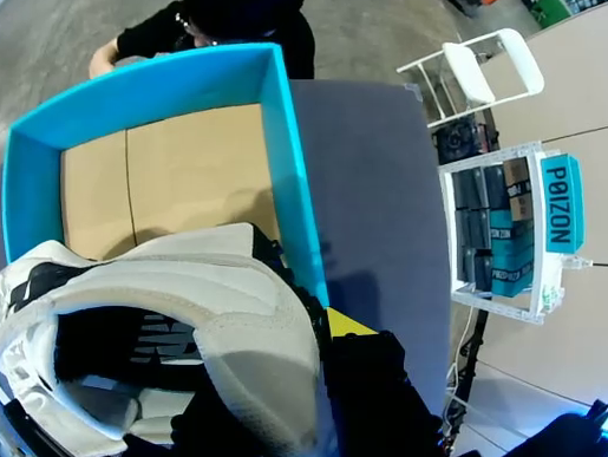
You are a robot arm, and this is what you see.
### Does the spot at pixel (161,72) sit beyond the 4.4 inches mark from the camera? True or false?
True.

### Does the spot at pixel (357,265) sit beyond the 20 inches mark from the camera? True or false?
False.

### Does the spot at pixel (242,136) sit beyond the 6.2 inches mark from the camera? True or false?
True.

### Does the spot at pixel (420,158) sit beyond the 10 inches mark from the camera? True or false?
True.

### Does the spot at pixel (443,239) sit beyond the 8 inches mark from the camera? True or false?
True.

### Does the spot at pixel (363,44) sit beyond the 20 inches mark from the camera? True or false?
True.

